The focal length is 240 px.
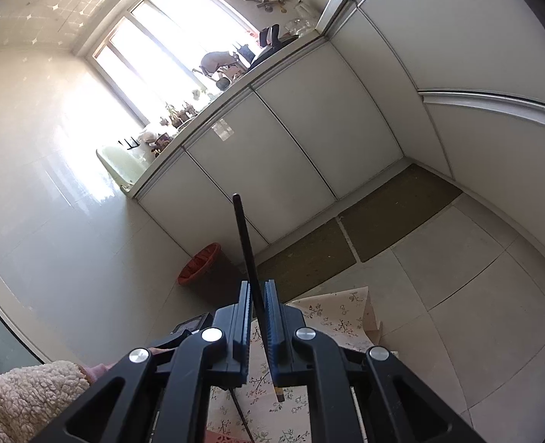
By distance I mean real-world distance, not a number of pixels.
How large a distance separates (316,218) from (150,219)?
86.0 centimetres

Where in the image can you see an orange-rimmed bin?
[200,264]

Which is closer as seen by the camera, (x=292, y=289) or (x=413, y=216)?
(x=413, y=216)

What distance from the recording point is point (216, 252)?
1001 millimetres

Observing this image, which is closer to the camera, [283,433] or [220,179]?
[283,433]

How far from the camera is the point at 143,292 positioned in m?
0.851

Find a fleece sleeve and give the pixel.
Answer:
[12,399]

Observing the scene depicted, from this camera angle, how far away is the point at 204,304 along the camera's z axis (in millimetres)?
1124

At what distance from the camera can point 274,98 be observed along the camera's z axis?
0.889 meters

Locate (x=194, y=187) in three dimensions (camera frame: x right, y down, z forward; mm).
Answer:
(-366, -165, 1068)

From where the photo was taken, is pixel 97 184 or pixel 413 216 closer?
pixel 413 216

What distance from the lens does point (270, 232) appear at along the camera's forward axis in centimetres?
118.1

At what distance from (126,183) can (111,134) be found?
1.474 feet

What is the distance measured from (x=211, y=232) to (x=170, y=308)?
43.8 centimetres

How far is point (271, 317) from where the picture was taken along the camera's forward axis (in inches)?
3.60

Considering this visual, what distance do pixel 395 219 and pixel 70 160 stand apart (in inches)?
58.51

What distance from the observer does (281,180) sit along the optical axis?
1054 mm

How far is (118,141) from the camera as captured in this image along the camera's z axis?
3.942ft

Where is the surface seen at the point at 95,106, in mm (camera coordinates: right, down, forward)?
(-1189, -811, 1132)
